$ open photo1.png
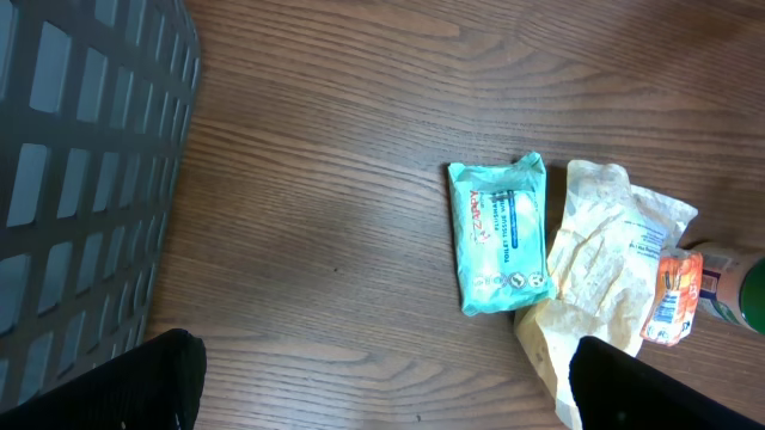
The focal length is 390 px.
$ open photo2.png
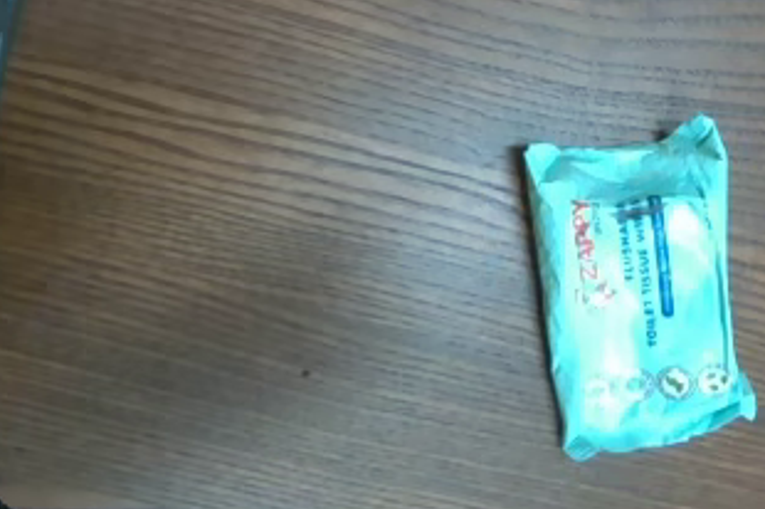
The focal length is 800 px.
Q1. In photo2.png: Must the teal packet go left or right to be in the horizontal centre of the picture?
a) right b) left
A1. b

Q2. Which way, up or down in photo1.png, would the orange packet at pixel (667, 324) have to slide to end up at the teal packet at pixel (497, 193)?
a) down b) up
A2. b

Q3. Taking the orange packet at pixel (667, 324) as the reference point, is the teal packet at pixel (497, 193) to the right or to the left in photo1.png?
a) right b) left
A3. b

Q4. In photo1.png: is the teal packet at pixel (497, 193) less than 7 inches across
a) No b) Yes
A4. b

